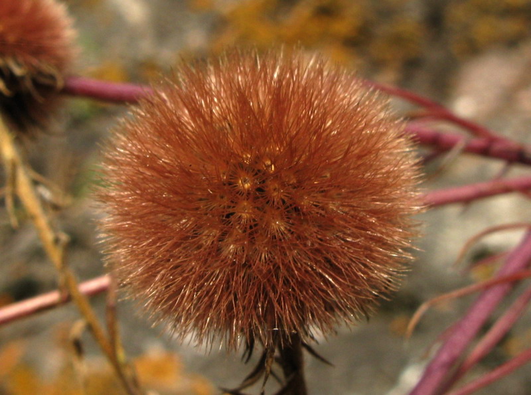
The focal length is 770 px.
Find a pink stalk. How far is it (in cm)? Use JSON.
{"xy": [436, 110], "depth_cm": 6.0}
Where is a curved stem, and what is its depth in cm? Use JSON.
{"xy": [105, 89], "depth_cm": 5.6}
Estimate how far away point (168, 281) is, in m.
0.039
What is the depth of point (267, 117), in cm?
3.9
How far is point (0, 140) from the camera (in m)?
0.050
